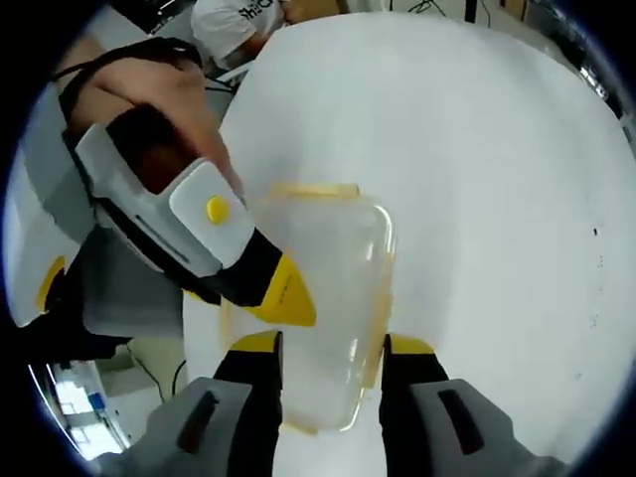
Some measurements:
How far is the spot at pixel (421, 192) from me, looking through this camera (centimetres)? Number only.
18.2
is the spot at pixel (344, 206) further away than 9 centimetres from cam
Yep
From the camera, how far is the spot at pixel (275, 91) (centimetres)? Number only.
25.9
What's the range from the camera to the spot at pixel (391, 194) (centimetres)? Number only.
19.0
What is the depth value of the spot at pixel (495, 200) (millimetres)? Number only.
158
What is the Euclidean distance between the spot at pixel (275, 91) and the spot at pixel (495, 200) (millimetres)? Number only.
329
